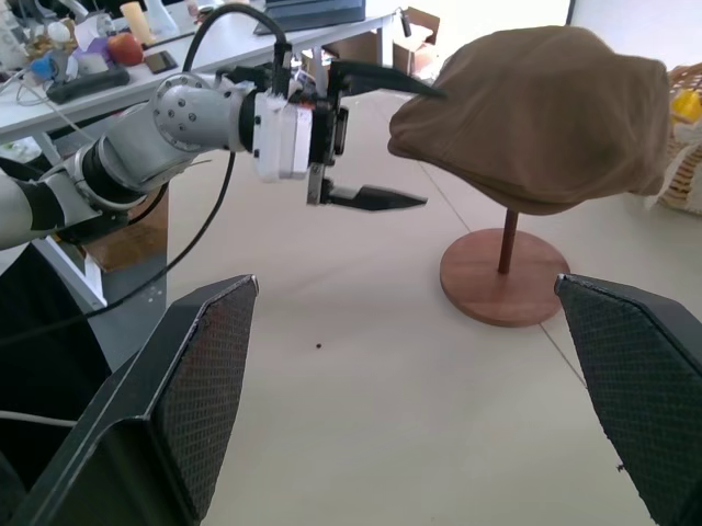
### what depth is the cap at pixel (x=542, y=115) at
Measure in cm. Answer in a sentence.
The cap at pixel (x=542, y=115) is at a depth of 32.7 cm.

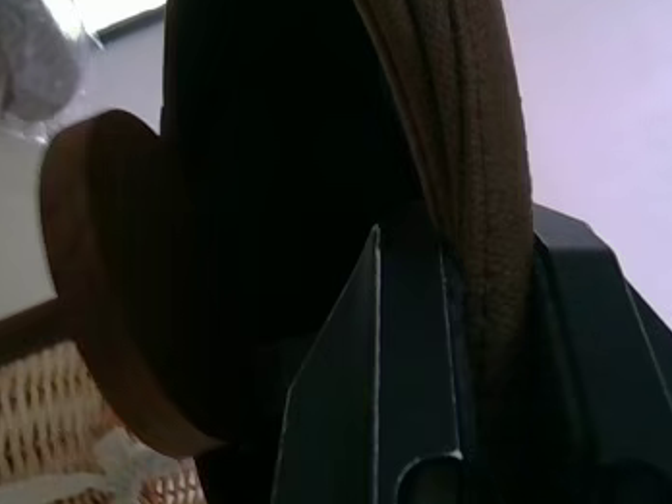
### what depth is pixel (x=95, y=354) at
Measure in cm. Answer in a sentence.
Pixel (x=95, y=354) is at a depth of 13.7 cm.

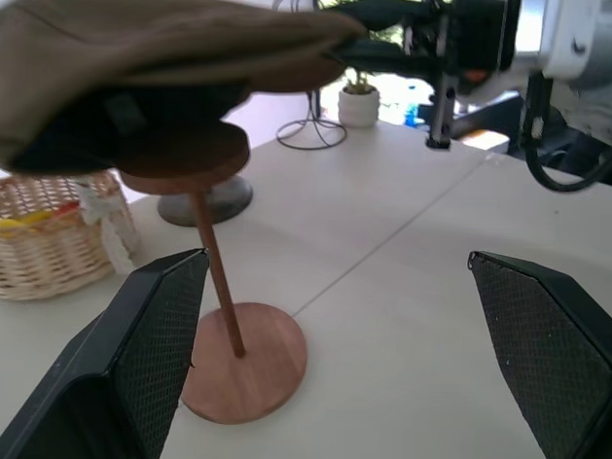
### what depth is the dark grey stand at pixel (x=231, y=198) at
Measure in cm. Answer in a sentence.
The dark grey stand at pixel (x=231, y=198) is at a depth of 61.4 cm.

